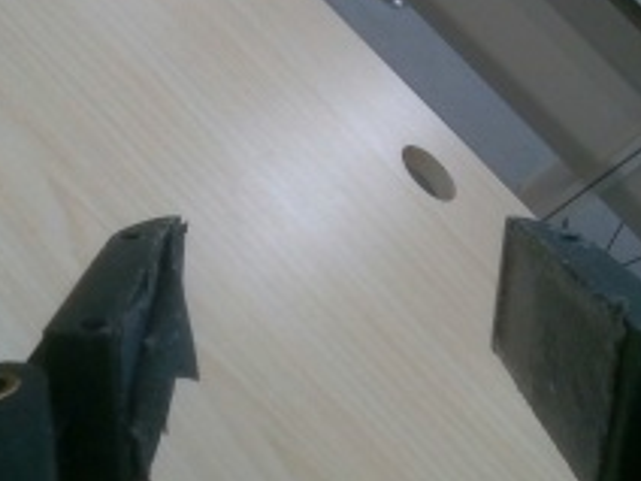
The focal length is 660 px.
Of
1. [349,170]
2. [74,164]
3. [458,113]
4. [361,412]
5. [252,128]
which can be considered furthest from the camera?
[458,113]

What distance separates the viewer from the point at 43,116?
0.276m

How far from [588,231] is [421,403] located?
1528mm

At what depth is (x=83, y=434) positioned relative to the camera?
0.231 feet

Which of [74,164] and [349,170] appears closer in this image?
[74,164]

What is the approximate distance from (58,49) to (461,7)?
147.5 centimetres

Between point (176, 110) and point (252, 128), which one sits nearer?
point (176, 110)

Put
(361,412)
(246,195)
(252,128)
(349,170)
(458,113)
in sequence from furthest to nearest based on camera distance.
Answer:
(458,113)
(349,170)
(252,128)
(246,195)
(361,412)

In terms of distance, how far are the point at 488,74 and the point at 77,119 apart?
59.55 inches

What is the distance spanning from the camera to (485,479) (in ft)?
1.037

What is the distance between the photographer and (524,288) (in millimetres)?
97

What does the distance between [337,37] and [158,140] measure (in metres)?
0.240

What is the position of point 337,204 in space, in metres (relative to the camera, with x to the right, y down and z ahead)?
(0.009, -0.021, 0.374)

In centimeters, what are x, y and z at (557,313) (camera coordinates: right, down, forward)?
(3.0, 0.9, 8.7)

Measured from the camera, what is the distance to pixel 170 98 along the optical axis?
337mm

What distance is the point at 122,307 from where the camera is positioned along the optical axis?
0.074 metres

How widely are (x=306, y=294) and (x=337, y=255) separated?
0.131 feet

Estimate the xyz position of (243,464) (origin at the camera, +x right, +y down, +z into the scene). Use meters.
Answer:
(-0.028, 0.082, 0.240)

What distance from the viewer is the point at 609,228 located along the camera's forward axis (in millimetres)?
1683

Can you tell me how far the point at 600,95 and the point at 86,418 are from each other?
1.682 m

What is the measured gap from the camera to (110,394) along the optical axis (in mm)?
70

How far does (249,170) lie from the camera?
34.2 cm

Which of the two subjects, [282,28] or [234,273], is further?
[282,28]
